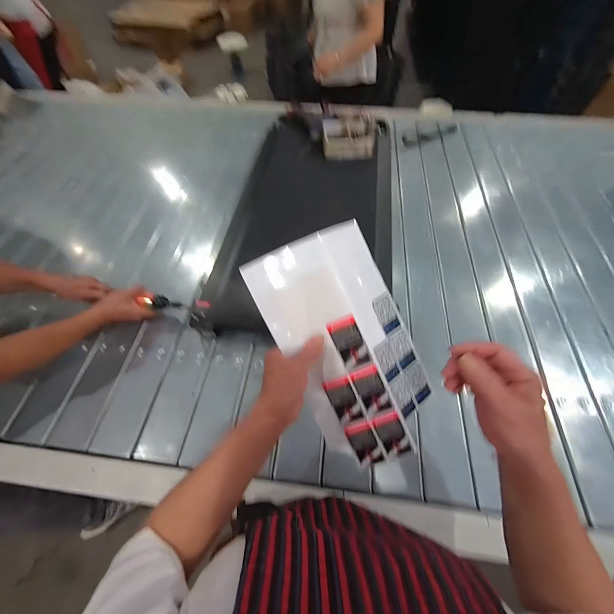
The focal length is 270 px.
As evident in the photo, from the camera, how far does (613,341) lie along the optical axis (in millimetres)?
728

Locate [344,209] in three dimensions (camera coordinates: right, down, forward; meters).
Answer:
(0.151, -0.397, 1.111)

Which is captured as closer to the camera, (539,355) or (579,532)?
(579,532)

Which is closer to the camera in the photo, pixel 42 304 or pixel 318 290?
pixel 318 290

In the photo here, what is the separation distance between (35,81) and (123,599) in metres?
2.729

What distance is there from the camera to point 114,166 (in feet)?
4.687

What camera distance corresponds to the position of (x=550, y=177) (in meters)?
1.107

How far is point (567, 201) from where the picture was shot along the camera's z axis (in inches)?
41.43

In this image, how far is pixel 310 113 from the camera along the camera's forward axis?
1199 mm

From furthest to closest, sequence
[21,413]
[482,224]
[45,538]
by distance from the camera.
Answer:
[45,538] → [482,224] → [21,413]

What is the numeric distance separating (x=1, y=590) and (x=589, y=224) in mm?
2509

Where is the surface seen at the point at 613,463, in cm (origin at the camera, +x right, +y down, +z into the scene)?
(64.3, 32.9, 57.5)

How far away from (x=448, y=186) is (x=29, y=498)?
166.0 cm

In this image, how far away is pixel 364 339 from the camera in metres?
0.324

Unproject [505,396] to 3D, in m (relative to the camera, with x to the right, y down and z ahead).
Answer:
(0.176, 0.079, 0.243)

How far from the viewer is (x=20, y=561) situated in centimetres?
102.1

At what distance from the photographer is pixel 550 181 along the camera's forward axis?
1.105 metres

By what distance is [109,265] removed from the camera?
99.6 cm

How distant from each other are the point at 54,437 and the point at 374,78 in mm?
2020

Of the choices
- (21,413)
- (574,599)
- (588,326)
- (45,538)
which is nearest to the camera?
(574,599)

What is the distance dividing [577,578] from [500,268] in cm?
77.4

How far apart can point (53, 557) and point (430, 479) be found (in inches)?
57.79
